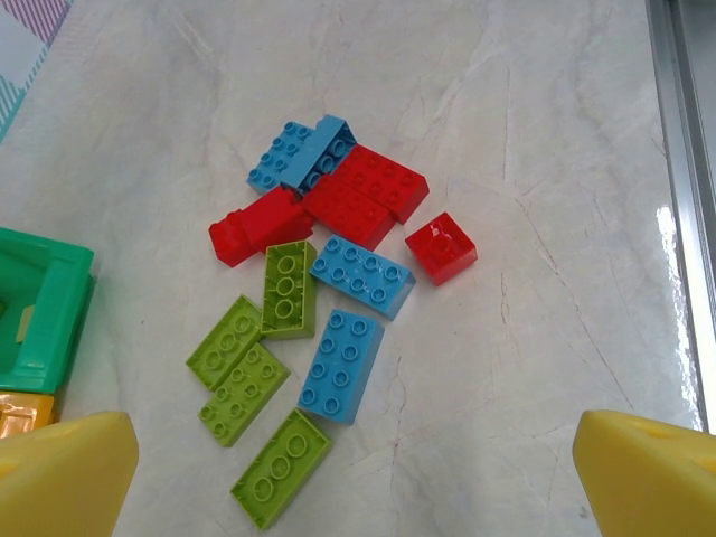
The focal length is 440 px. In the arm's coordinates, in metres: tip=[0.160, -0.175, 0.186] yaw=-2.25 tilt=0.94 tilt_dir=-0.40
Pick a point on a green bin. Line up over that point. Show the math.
Green bin: pixel (50, 293)
Going straight down, the gripper lands at: (465, 459)
Error right in the picture ≈ -0.303 m
Error up in the picture ≈ 0.123 m
Picture right, in the arm's axes = (cos(yaw), sin(yaw)) = (cos(-2.25), sin(-2.25)) = (-0.628, -0.778)
Picture up, in the arm's axes = (-sin(yaw), cos(yaw)) = (0.778, -0.628)
Move = error right × picture right + error up × picture up = -0.303 × (-0.628, -0.778) + 0.123 × (0.778, -0.628) = (0.286, 0.158) m
New position = tip + move = (0.160, -0.175) + (0.286, 0.158) = (0.446, -0.017) m
Distance to move = √(0.286² + 0.158²) = 0.327 m
Lined up to begin with (within 0.02 m)? 0.327 ≥ 0.02, so no
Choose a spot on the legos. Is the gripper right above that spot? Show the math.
Legos: pixel (344, 354)
Going straight down, the gripper lands at: (465, 459)
Error right in the picture ≈ -0.062 m
Error up in the picture ≈ 0.059 m
Picture right, in the arm's axes = (cos(yaw), sin(yaw)) = (cos(-2.25), sin(-2.25)) = (-0.628, -0.778)
Picture up, in the arm's axes = (-sin(yaw), cos(yaw)) = (0.778, -0.628)
Move = error right × picture right + error up × picture up = -0.062 × (-0.628, -0.778) + 0.059 × (0.778, -0.628) = (0.085, 0.011) m
New position = tip + move = (0.160, -0.175) + (0.085, 0.011) = (0.245, -0.164) m
Distance to move = √(0.085² + 0.011²) = 0.086 m
Lined up (within 0.02 m)? 0.086 ≥ 0.02, so no
